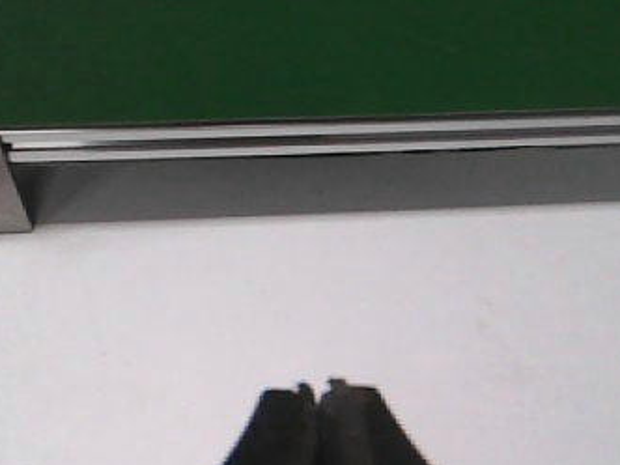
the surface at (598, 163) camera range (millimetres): 412
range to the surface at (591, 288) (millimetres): 380
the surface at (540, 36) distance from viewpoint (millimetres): 354
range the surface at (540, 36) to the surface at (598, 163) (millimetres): 83
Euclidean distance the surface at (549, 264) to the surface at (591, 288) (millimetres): 19
